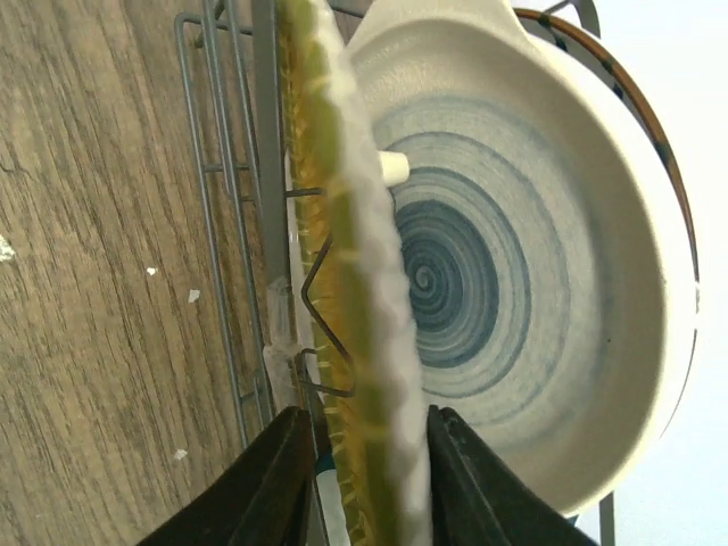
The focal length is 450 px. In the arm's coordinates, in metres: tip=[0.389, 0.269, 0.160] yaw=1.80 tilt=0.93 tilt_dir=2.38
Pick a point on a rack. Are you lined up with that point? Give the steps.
Rack: pixel (264, 165)
Where the gripper would land, going straight down: (125, 356)
Gap right in the image ≈ -0.004 m
Gap up in the image ≈ 0.063 m
Image right, in the arm's axes = (cos(yaw), sin(yaw)) = (cos(1.80), sin(1.80)) = (-0.227, 0.974)
Image up, in the arm's axes = (-sin(yaw), cos(yaw)) = (-0.974, -0.227)
Move = gap right · image right + gap up · image up = -0.004 · (-0.227, 0.974) + 0.063 · (-0.974, -0.227) = (-0.060, -0.018) m
Goal = tip + move = (0.389, 0.269) + (-0.060, -0.018) = (0.329, 0.251) m
Distance to move = √((-0.060)² + (-0.018)²) = 0.063 m
Lined up (within 0.02 m)? 0.063 ≥ 0.02, so no
